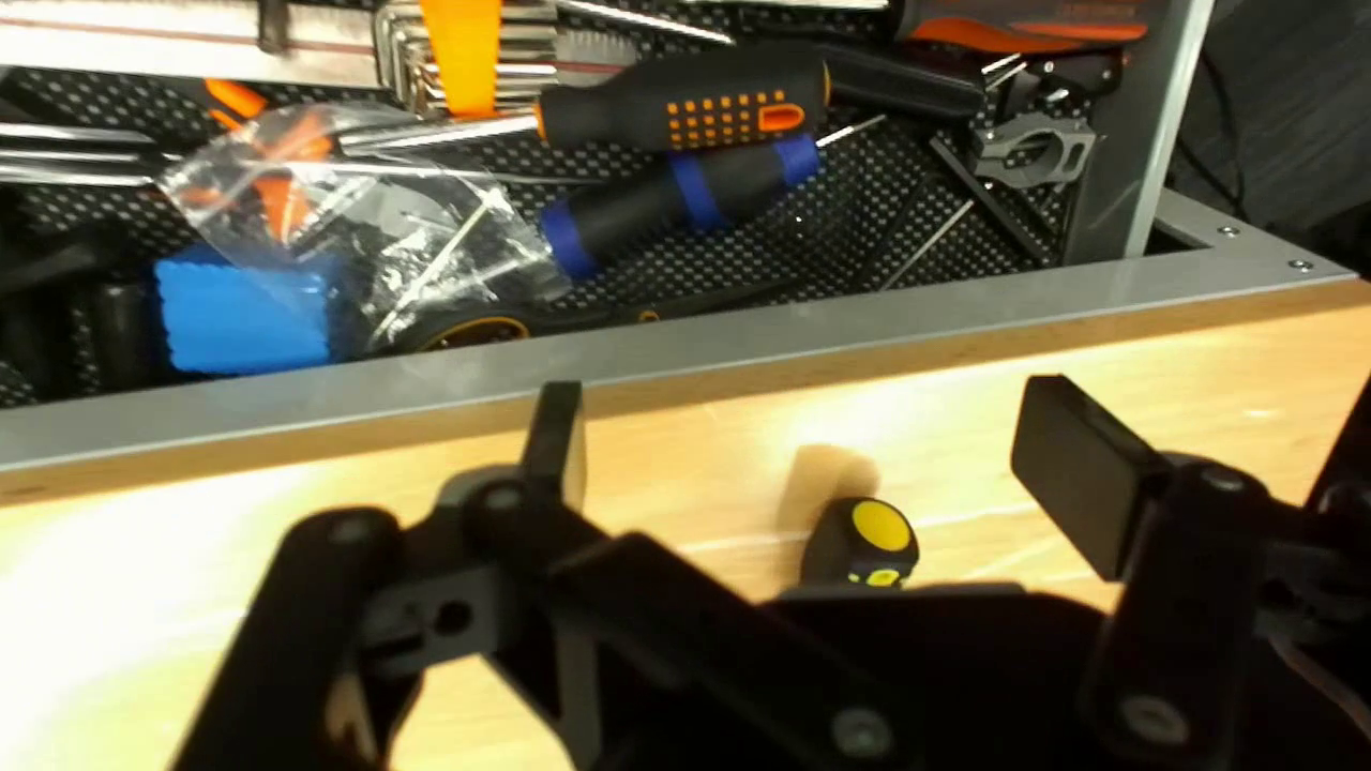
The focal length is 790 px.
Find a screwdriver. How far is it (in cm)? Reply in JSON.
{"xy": [740, 94], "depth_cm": 27.3}
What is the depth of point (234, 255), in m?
0.291
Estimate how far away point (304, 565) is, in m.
0.097
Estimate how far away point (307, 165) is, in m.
0.292
